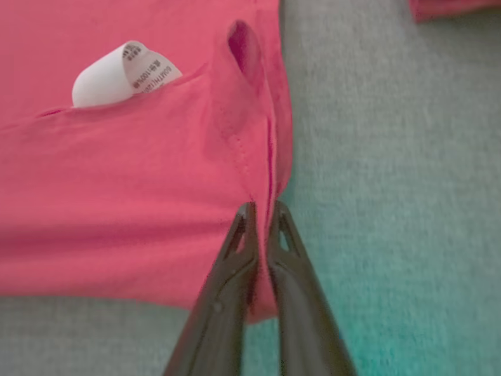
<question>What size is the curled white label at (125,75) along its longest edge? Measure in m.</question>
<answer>0.04 m.</answer>
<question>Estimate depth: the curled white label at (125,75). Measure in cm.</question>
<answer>12 cm.</answer>
